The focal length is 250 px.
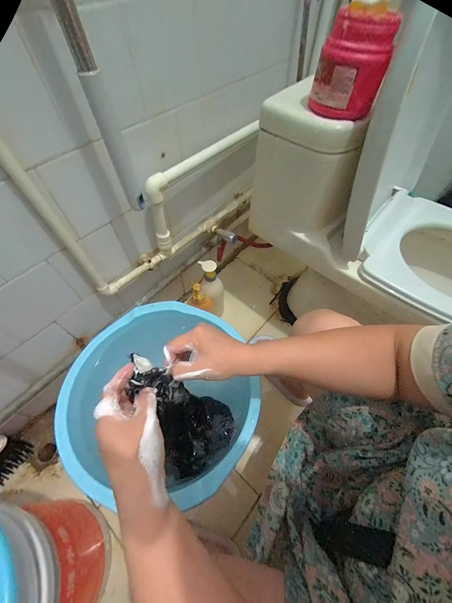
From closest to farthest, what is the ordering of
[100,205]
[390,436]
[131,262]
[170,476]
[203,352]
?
[203,352] → [390,436] → [170,476] → [100,205] → [131,262]

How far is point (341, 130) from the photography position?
1.324ft

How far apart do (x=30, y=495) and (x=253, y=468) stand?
606 mm

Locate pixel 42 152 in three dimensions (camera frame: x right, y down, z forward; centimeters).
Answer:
(-29.4, -23.8, 39.5)

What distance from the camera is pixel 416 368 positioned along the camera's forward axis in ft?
0.89

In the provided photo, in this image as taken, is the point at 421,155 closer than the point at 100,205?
No

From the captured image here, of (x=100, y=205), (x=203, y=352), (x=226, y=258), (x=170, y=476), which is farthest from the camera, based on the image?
(x=226, y=258)

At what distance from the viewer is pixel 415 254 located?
66.6 centimetres

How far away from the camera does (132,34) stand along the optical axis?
41.5 centimetres

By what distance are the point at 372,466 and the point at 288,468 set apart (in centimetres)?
18.0

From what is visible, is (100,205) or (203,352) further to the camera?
(100,205)

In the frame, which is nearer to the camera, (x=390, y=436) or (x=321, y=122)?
(x=390, y=436)

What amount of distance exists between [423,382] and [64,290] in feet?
2.18

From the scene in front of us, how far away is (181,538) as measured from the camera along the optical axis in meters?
0.21

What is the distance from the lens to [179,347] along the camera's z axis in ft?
1.01

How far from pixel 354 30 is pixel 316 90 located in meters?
0.07

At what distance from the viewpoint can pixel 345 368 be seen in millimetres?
311

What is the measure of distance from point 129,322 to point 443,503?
1.707ft

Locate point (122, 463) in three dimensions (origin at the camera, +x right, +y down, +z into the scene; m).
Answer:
(-0.093, 0.146, 0.219)

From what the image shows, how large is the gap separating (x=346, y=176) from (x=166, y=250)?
0.46 m

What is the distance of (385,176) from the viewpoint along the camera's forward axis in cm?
68.1

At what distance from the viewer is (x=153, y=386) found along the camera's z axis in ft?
1.00

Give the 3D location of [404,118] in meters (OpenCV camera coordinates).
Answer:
(0.306, -0.314, 0.423)
